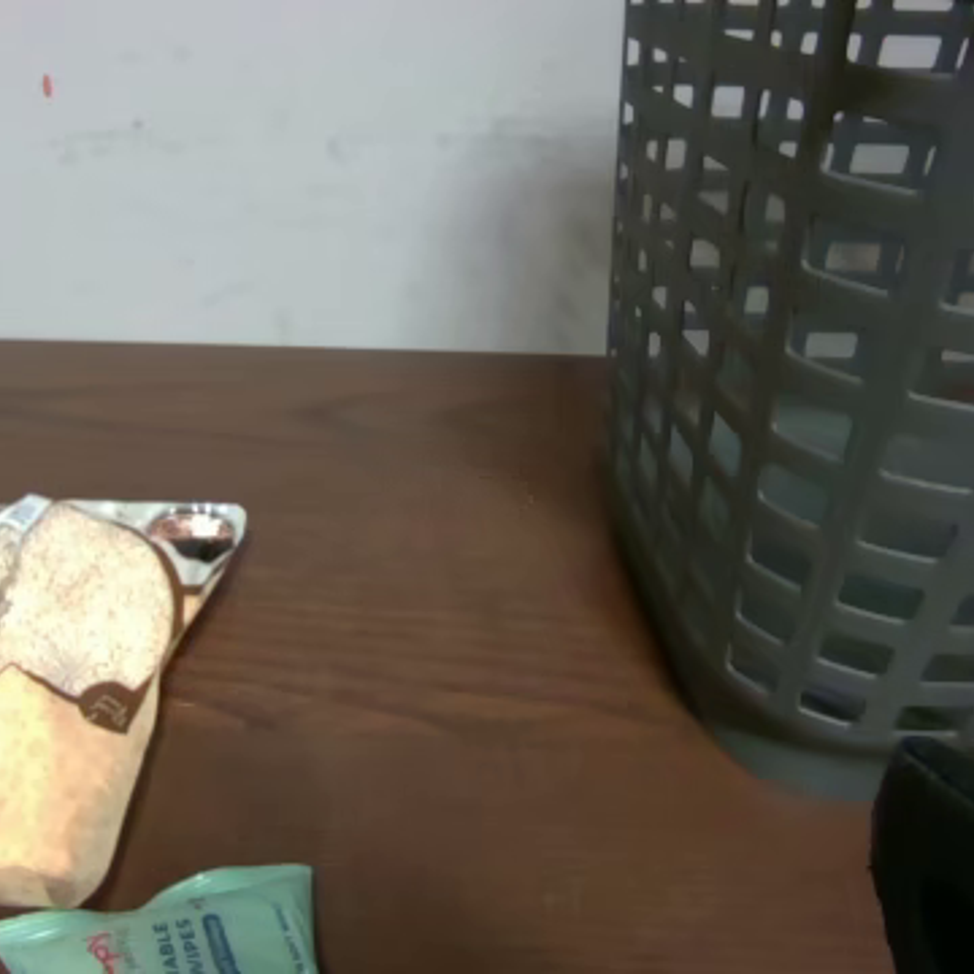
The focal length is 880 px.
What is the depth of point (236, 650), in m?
0.36
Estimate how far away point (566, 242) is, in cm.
56.9
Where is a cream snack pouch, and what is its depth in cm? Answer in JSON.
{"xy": [9, 677], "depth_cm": 31.0}
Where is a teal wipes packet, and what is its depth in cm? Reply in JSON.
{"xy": [225, 923], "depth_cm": 22.6}
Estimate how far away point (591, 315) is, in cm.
59.7
